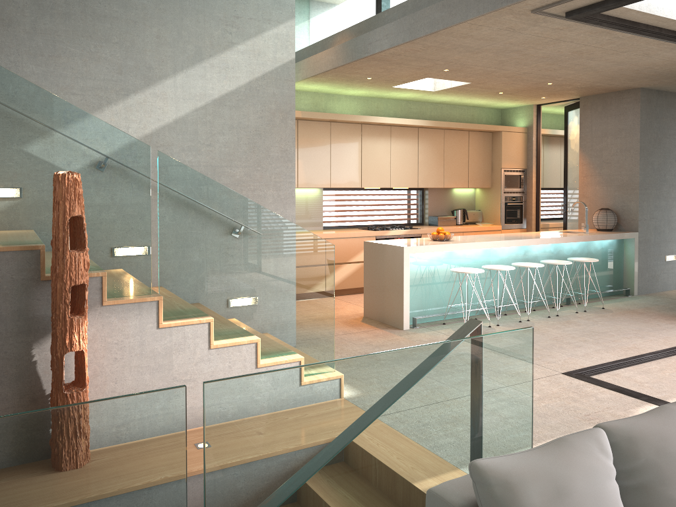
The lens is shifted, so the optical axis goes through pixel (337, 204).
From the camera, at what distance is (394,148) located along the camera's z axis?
892 centimetres

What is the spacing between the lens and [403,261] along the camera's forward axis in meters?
6.25

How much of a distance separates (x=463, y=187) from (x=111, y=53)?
20.8 feet

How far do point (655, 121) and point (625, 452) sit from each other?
317 inches

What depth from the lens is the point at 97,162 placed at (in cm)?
347

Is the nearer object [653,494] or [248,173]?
[653,494]

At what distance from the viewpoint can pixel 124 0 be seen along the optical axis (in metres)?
4.78

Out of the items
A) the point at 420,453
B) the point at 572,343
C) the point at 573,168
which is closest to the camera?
the point at 420,453

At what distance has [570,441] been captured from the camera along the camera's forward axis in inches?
59.6

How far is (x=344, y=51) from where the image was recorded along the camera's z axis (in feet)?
22.0

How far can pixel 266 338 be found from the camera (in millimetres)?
4037

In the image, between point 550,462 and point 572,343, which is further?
point 572,343

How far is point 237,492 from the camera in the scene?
1703 millimetres

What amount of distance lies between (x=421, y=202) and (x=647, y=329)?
4285mm

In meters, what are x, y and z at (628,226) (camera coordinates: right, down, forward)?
(4.20, 0.32, 8.43)

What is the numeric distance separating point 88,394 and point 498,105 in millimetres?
8326

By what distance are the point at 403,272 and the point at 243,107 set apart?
2.44 metres

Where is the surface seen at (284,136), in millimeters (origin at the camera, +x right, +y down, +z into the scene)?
(-503, -646, 5522)

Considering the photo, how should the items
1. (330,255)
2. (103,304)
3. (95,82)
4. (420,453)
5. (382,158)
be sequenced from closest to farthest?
(420,453)
(103,304)
(330,255)
(95,82)
(382,158)

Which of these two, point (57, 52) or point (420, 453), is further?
point (57, 52)

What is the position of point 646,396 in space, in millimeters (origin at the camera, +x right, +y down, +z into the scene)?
(2259, 1405, 4270)

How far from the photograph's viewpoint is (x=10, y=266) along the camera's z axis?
10.4ft

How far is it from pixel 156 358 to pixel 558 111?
9281 mm
